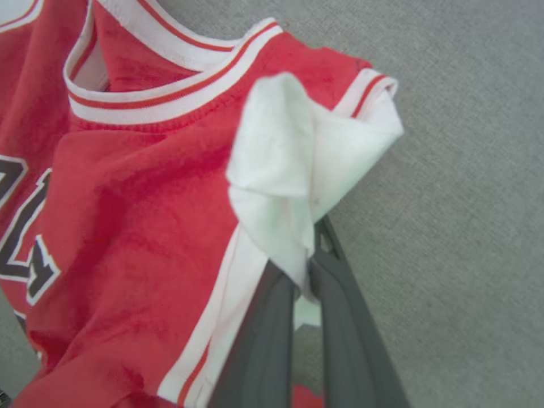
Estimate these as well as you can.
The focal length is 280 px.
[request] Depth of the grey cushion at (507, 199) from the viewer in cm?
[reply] 15.7 cm
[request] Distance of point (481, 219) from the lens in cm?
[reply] 15.6 cm
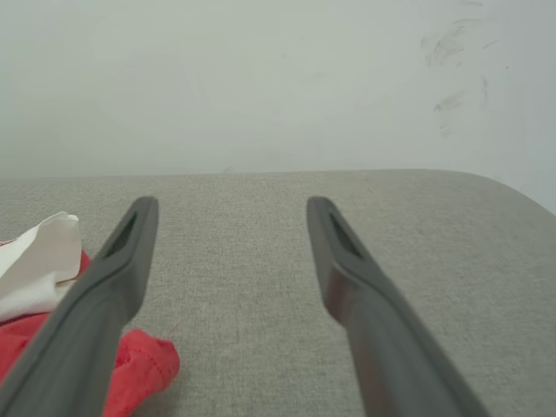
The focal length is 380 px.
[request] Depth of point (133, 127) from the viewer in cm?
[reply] 57.1 cm
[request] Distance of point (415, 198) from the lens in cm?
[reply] 39.7 cm
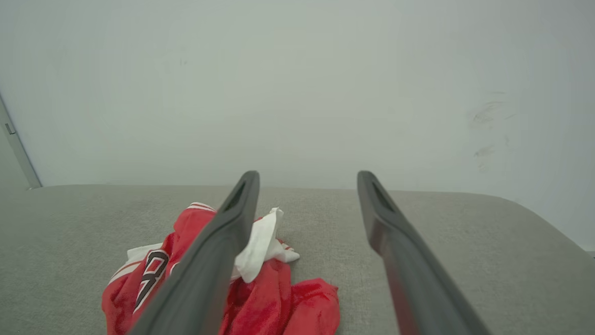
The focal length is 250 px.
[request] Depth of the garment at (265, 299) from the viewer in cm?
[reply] 20.6 cm
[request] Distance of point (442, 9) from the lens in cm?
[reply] 50.5 cm
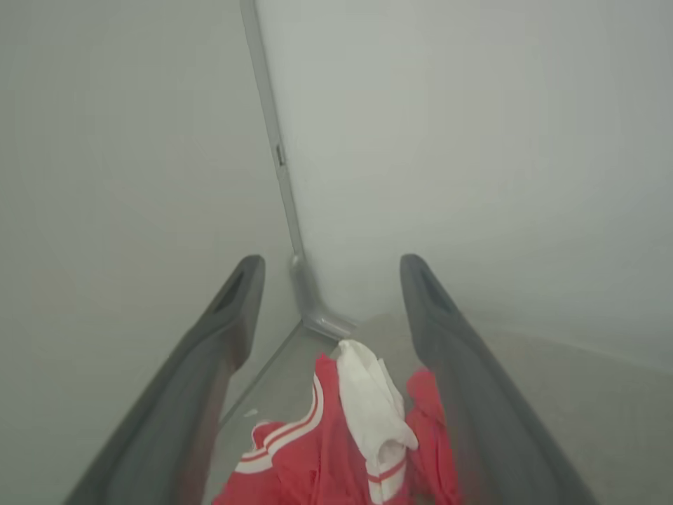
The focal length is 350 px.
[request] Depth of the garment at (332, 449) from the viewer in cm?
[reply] 25.2 cm
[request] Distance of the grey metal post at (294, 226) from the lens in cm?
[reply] 68.4 cm
